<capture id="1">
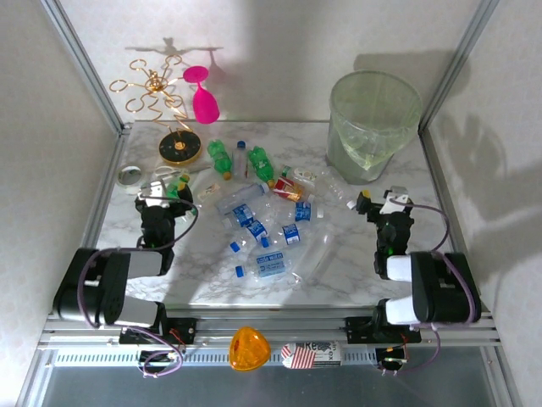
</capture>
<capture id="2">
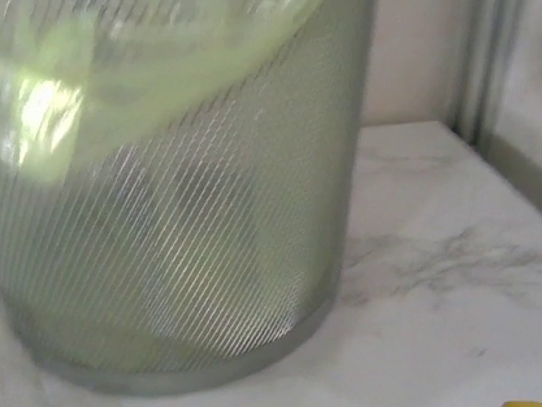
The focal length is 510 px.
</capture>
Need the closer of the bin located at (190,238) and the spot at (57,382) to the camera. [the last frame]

The bin located at (190,238), I think.

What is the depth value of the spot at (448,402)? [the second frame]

The camera is 24.1 cm from the spot at (448,402).

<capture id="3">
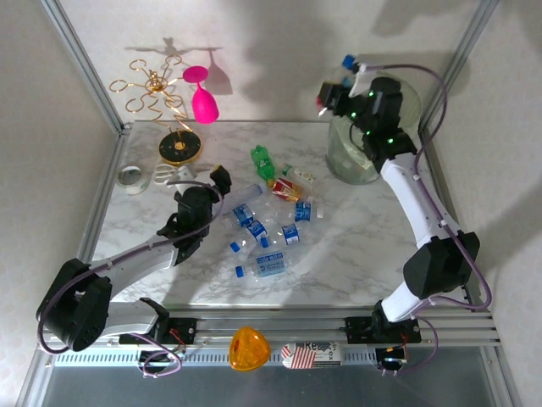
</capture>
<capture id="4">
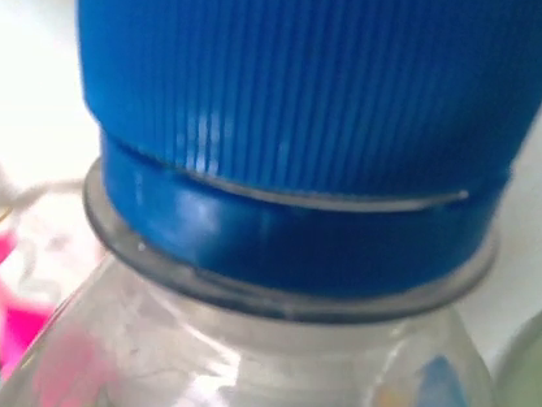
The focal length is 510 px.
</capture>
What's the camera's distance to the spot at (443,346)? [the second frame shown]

About 27.1 cm from the camera.

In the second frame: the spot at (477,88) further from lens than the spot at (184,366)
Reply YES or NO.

YES

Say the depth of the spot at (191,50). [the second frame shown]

Approximately 13.7 cm.

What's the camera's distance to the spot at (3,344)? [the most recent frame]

It's 44.3 cm away.

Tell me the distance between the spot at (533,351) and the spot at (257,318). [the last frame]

Straight line: 15.1 cm.

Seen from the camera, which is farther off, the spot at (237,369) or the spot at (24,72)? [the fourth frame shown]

I'd go with the spot at (24,72).

